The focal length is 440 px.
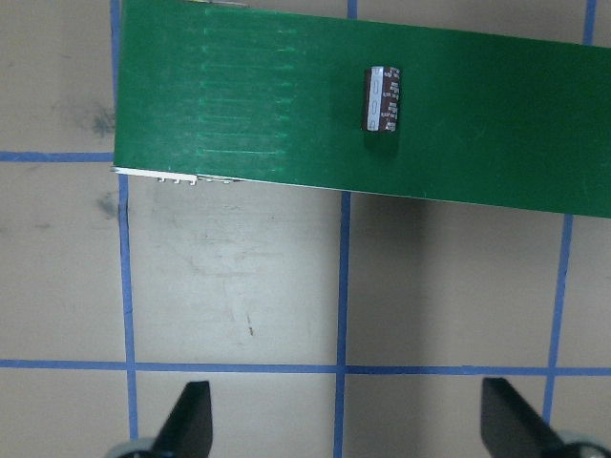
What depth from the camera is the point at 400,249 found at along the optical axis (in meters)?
0.488

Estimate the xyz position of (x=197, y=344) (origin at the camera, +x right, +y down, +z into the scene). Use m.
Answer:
(-0.129, 0.134, 0.505)

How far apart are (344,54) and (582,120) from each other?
0.227 meters

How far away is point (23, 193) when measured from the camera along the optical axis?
482 mm

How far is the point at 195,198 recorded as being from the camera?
481mm

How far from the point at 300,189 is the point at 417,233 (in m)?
0.137

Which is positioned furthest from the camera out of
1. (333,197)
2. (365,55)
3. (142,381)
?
(142,381)

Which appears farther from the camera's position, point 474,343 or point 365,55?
point 474,343

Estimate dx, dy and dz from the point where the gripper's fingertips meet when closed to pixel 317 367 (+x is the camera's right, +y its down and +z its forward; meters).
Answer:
(-0.003, 0.102, 0.348)

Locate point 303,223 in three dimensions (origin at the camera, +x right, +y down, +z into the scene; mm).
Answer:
(-7, -5, 484)

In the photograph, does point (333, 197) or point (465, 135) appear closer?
point (465, 135)

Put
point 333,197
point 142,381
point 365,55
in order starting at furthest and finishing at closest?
point 142,381
point 333,197
point 365,55

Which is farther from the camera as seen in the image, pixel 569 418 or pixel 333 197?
pixel 569 418

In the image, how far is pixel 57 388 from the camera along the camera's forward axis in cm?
51.5

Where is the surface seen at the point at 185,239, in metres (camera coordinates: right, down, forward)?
(-0.137, 0.012, 0.488)

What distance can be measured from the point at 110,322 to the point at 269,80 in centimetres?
32.4

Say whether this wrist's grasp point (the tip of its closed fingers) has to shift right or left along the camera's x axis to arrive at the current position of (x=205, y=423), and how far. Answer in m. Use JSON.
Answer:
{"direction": "left", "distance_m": 0.045}

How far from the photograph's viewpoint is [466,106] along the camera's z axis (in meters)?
0.402

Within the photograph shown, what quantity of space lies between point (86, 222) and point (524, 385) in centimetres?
53.0

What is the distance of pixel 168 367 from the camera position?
51.0 cm

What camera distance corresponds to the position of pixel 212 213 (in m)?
0.483

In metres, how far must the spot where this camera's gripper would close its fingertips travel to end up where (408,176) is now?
0.277

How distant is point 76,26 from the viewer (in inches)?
17.97

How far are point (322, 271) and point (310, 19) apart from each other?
25.5 centimetres

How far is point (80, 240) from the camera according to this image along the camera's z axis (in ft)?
1.604

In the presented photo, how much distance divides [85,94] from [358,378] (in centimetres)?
43.2

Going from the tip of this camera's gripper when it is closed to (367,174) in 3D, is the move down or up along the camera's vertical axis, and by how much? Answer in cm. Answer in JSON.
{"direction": "up", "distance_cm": 10.8}
